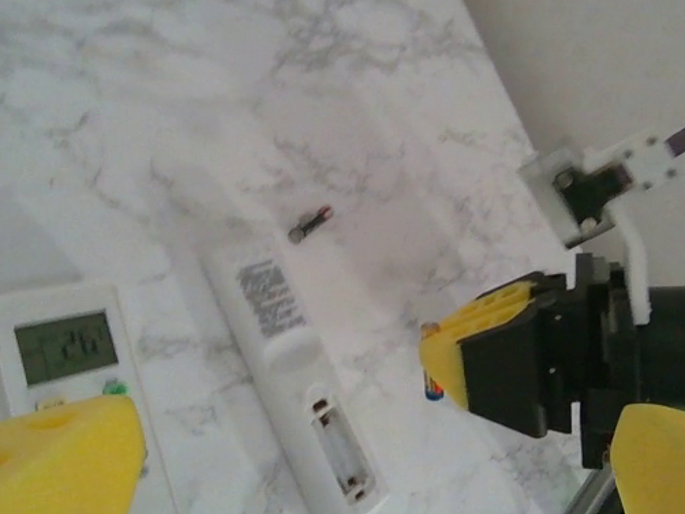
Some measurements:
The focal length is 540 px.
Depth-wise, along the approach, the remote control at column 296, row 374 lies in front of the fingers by 0.17 m.
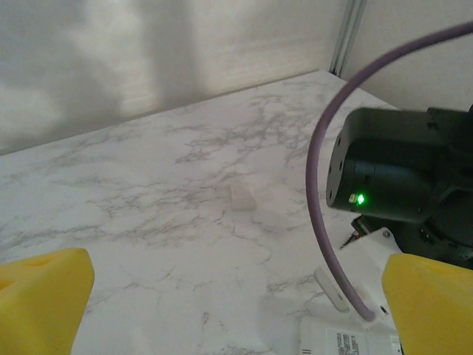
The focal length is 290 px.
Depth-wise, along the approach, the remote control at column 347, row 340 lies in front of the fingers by 0.11 m.
